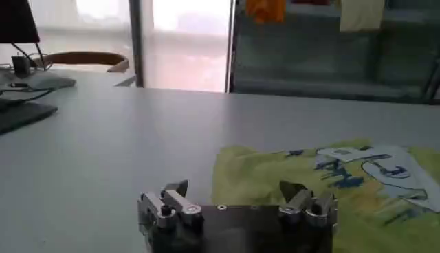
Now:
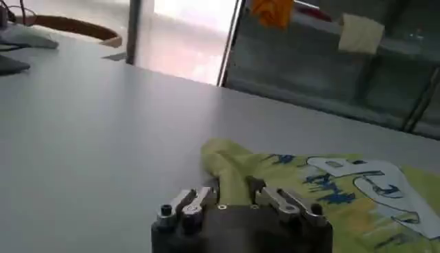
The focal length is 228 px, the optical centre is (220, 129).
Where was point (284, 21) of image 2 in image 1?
[280, 15]
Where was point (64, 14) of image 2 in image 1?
[74, 48]
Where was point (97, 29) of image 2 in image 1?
[105, 56]
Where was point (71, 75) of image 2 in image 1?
[92, 108]
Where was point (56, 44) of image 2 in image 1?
[73, 81]
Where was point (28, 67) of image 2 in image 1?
[56, 108]
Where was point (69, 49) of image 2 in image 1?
[85, 84]
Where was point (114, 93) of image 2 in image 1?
[131, 118]
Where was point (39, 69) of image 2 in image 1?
[64, 108]
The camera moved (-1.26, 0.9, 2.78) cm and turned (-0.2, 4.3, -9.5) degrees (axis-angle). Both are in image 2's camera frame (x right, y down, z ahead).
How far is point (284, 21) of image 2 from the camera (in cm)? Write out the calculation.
Same point in image 1: (280, 15)
Lens distortion: small
Without the rotation = (280, 15) rotated by (0.2, -4.3, 9.5) degrees = (280, 26)
Disparity in y = 26 - 21 = 5 px, too small to triangulate
Estimated depth ≈ 102.8 cm
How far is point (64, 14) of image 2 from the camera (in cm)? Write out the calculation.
Same point in image 1: (74, 48)
Lens distortion: small
Without the rotation = (74, 48) rotated by (0.2, -4.3, 9.5) degrees = (65, 17)
Disparity in y = 17 - 14 = 3 px, too small to triangulate
Estimated depth ≈ 161.0 cm
